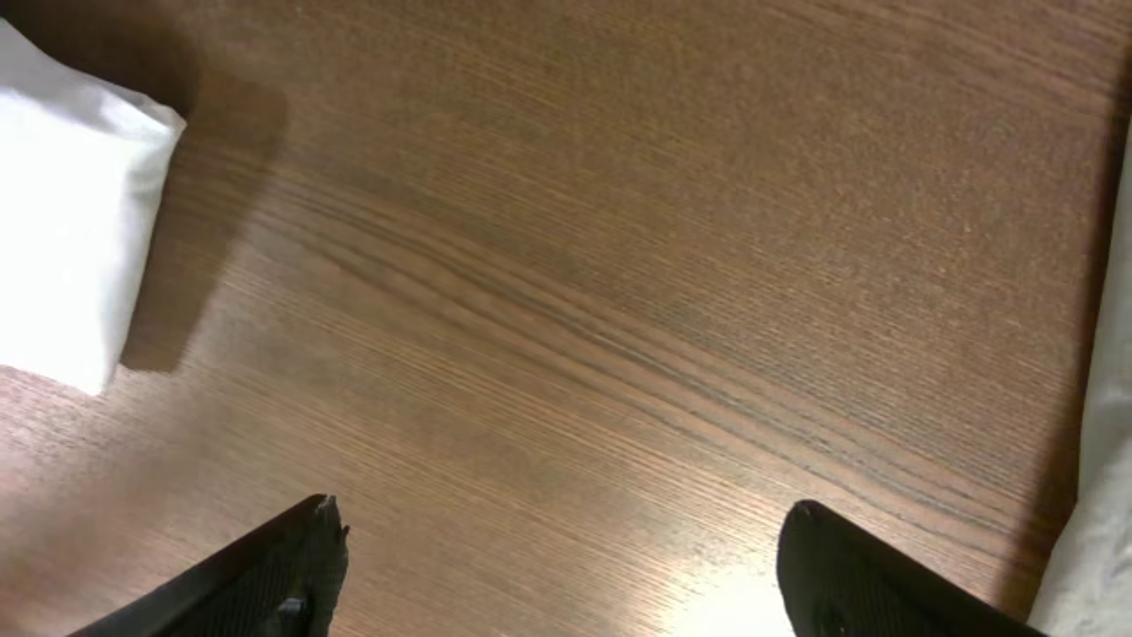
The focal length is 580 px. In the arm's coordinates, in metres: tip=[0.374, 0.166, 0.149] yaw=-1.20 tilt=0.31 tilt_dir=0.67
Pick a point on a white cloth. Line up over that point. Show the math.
White cloth: at (73, 195)
Where the gripper would land: (596, 347)
Error right in the image ~ -0.220 m
Error up in the image ~ 0.064 m
Image right, in the arm's axes = (cos(yaw), sin(yaw)) = (cos(-1.20), sin(-1.20)) = (0.362, -0.932)
Image up, in the arm's axes = (-sin(yaw), cos(yaw)) = (0.932, 0.362)
Move = error right * image right + error up * image up = -0.220 * (0.362, -0.932) + 0.064 * (0.932, 0.362) = (-0.020, 0.228) m
New position = tip + move = (0.374, 0.166) + (-0.020, 0.228) = (0.354, 0.394) m
Length of the move = sqrt((-0.020)**2 + 0.228**2) = 0.229 m
Already lined up (within 0.02 m)? 0.229 >= 0.02, so no
